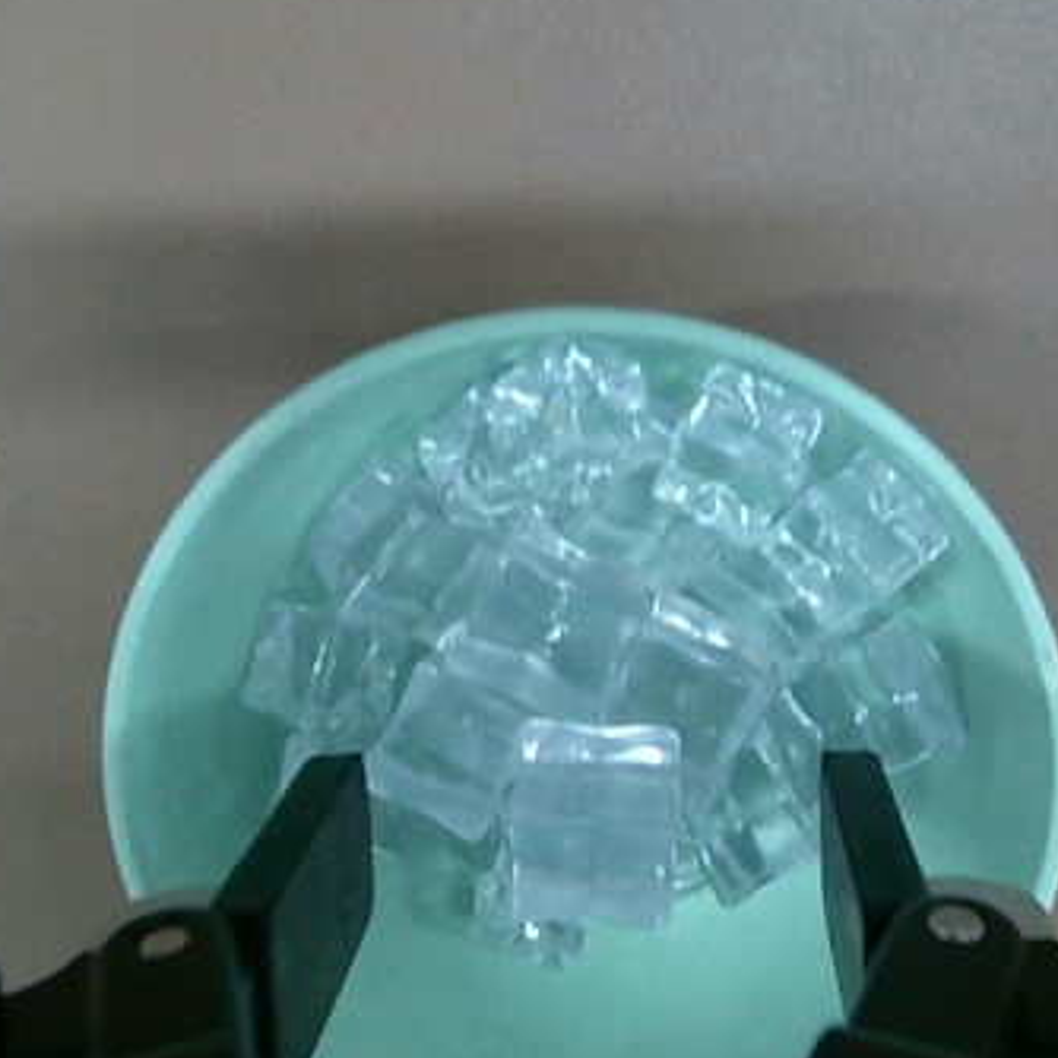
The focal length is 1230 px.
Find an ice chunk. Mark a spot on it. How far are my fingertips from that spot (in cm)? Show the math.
Where the fingertips would meet: pixel (591, 809), depth ≈ 16.4 cm
Ice chunk: pixel (745, 438), depth ≈ 18.7 cm
Forward = object depth − fingertip depth = 18.7 − 16.4 = 2.3 cm
Right of the fingertips ≈ 2.2 cm
Down from the fingertips ≈ -4.8 cm
Straight-line distance = √(forward² + right² + down²) = √(2.3² + 2.2² + (-4.8)²) = 5.8 cm
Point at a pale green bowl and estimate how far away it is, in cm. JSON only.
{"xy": [682, 1021], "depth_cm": 20.4}
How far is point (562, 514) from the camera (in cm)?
19.8
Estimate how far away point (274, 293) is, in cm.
21.7
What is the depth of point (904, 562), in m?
0.189
